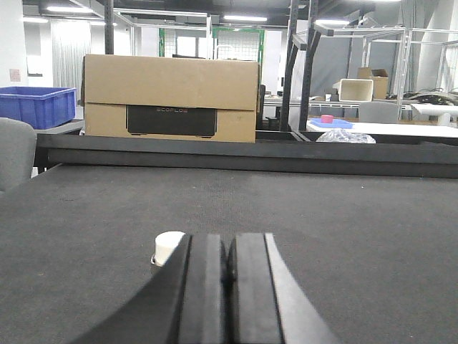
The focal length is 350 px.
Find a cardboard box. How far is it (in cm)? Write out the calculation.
Position in the image: (169, 97)
Edge pixels: (167, 138), (171, 58)
Size in pixels = sqrt((171 - 167)**2 + (138 - 58)**2) = 80 px
Real size ~ 21.1 cm
Distance from the camera = focal length * real size / size in pixels = 350 * 21.1 / 80 = 92.3 cm
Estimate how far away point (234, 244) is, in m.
0.10
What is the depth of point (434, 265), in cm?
49.5
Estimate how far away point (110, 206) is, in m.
0.66
